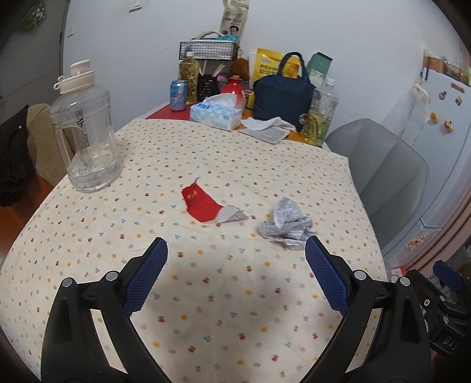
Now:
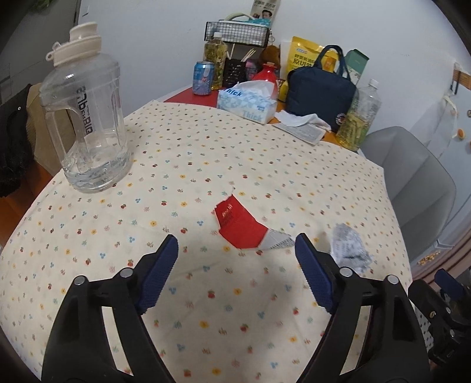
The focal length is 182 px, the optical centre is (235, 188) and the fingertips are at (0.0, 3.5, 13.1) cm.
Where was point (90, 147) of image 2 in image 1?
[90, 156]
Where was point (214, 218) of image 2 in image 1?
[184, 202]
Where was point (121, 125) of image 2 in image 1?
[112, 140]
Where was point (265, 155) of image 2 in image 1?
[228, 155]
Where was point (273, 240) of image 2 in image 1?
[227, 213]
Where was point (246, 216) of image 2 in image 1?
[208, 199]
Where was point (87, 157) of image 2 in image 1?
[87, 164]
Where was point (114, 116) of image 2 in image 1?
[107, 132]
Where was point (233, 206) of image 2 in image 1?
[197, 192]
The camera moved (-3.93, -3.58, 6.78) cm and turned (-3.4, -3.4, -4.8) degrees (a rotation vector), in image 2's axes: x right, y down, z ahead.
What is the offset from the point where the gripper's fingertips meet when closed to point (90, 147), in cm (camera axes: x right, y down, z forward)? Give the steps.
Same point in image 1: (90, 156)
Lens distortion: too large to triangulate
Depth by eye: about 17.1 cm
Right of the camera: about -18.3 cm
Down from the camera: about -5.2 cm
From the fingertips = (right, down, depth) - fingertips = (-18.3, -5.2, 17.1) - (0.0, 3.5, 13.1) = (-18.3, -8.7, 4.0) cm
Between the fingers? no
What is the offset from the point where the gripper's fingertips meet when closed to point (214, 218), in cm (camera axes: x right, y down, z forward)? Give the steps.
Same point in image 1: (184, 202)
Lens distortion: small
Corrected for the turn = (184, 202) rotated by (3.4, 3.4, 4.8) degrees = (195, 187)
Disparity in y = 187 - 218 = -31 px
Pixels from centre = 187 - 188 = -1 px
Depth = (focal length * move down - pixels from centre * move ahead) / disparity = (182 * (-3.58) - (-1) * 6.78) / (-31) = (-651.56 - (-6.78)) / (-31) = -644.78 / (-31) = 20.8 cm
Right of the camera = (x - centre x) * depth / focal length = (214 - 235) * 20.8 / 182 = -2.4 cm
Down from the camera = (y - centre y) * depth / focal length = (218 - 188) * 20.8 / 182 = 3.4 cm
From the fingertips = (right, down, depth) - fingertips = (-2.4, 3.4, 20.8) - (0.0, 3.5, 13.1) = (-2.4, -0.1, 7.7) cm
Between the fingers? no
